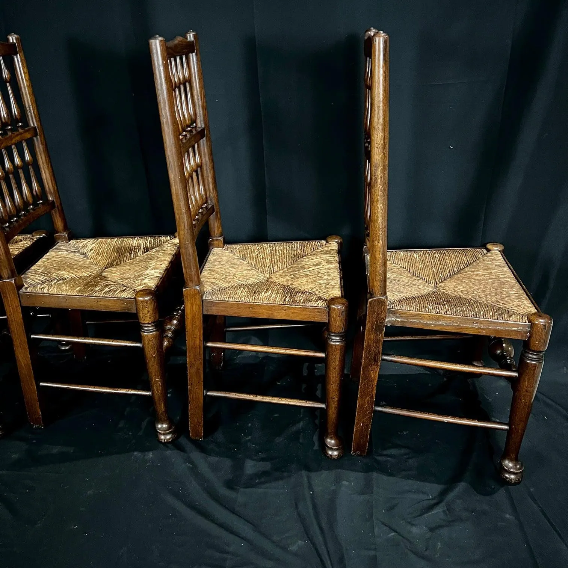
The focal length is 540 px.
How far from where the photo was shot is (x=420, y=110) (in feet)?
5.33

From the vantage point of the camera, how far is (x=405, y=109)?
1629 millimetres

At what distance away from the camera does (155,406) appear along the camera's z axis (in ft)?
5.34

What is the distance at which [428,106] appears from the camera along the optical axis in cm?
162

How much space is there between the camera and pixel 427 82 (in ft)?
5.20

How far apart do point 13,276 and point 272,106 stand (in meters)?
0.93

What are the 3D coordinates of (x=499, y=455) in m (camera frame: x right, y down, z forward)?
(0.64, 0.51, 1.60)

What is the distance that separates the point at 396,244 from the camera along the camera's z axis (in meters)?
1.85

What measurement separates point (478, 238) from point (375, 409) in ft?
2.27

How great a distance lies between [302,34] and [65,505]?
1501 millimetres

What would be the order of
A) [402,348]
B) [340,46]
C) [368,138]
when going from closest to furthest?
[368,138], [340,46], [402,348]

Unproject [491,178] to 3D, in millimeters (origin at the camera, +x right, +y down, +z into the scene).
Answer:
(656, -334, 1704)

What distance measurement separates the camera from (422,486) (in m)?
1.52

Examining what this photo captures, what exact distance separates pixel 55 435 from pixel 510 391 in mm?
1520

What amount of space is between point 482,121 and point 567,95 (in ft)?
0.75

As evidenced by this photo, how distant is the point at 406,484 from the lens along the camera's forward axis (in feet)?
5.00

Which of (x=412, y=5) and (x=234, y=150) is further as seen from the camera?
(x=234, y=150)

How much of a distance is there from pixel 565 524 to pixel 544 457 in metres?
0.23

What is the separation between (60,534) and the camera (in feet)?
4.60

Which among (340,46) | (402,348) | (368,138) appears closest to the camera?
(368,138)

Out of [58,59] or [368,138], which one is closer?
[368,138]

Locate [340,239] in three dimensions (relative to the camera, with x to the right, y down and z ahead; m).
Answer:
(0.18, -0.14, 1.75)

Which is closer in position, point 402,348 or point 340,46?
point 340,46
